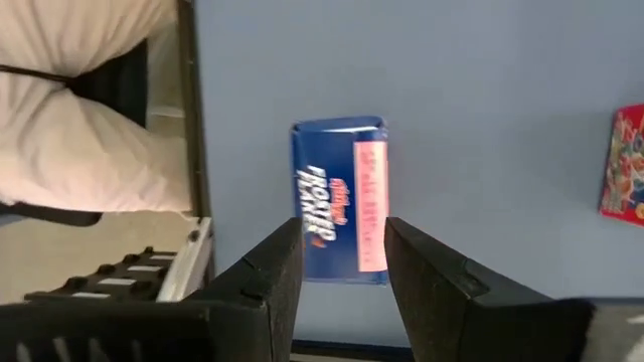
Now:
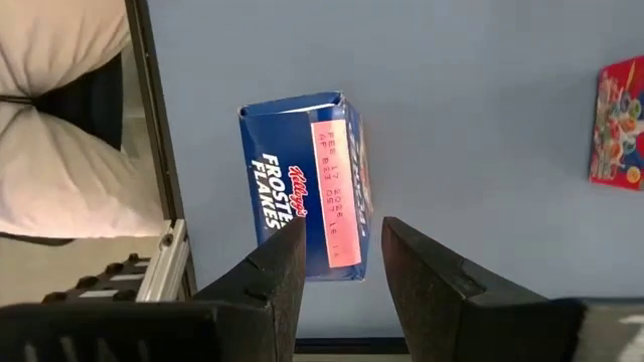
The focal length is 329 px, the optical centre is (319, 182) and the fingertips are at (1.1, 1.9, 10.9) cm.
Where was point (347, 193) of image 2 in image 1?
[382, 207]
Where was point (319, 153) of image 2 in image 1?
[360, 169]
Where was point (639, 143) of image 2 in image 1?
out of view
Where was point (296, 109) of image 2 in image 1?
[343, 128]
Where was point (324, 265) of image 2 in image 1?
[354, 269]
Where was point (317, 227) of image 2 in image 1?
[352, 235]
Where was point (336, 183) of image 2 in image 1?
[373, 197]
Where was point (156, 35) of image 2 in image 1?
[202, 45]
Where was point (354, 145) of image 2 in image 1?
[386, 163]
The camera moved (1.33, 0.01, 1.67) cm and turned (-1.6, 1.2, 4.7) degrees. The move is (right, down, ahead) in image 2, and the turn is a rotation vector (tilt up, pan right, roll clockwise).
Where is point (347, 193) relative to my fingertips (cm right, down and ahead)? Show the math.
Match in image 1: (382, 207)
Lens distortion: small
With the camera's turn undone = (382, 207) rotated by (1.6, -1.2, -4.7) degrees = (376, 193)
Disparity in x = 376 - 347 = 29 px
Pixels from centre = 376 - 319 = 57 px
Depth = (focal length · move right - pixels from centre · move ahead) / disparity = (329 · 1.33 - 57 · 1.67) / 29 = (437.57 - 95.19) / 29 = 342.38 / 29 = 11.8 cm
Right of the camera = (x - centre x) · depth / focal length = (347 - 319) · 11.8 / 329 = 1.0 cm
Down from the camera = (y - centre y) · depth / focal length = (193 - 182) · 11.8 / 329 = 0.4 cm
From the fingertips = (right, down, depth) - fingertips = (1.0, 0.4, 11.8) - (1.1, 1.9, 10.9) = (-0.1, -1.5, 0.9) cm
Would closing now pinch that exact spot? maybe
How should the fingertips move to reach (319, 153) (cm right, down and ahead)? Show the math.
Match in image 1: (360, 169)
Lens distortion: small
With the camera's turn undone = (360, 169) rotated by (1.6, -1.2, -4.7) degrees = (352, 157)
Disparity in x = 352 - 319 = 33 px
Pixels from centre = 352 - 319 = 33 px
Depth = (focal length · move right - pixels from centre · move ahead) / disparity = (329 · 1.33 - 33 · 1.67) / 33 = (437.57 - 55.11) / 33 = 382.46 / 33 = 11.6 cm
Right of the camera = (x - centre x) · depth / focal length = (319 - 319) · 11.6 / 329 = 0.0 cm
Down from the camera = (y - centre y) · depth / focal length = (153 - 182) · 11.6 / 329 = -1.0 cm
From the fingertips = (right, down, depth) - fingertips = (0.0, -1.0, 11.6) - (1.1, 1.9, 10.9) = (-1.1, -2.9, 0.7) cm
Would closing now pinch that exact spot? no
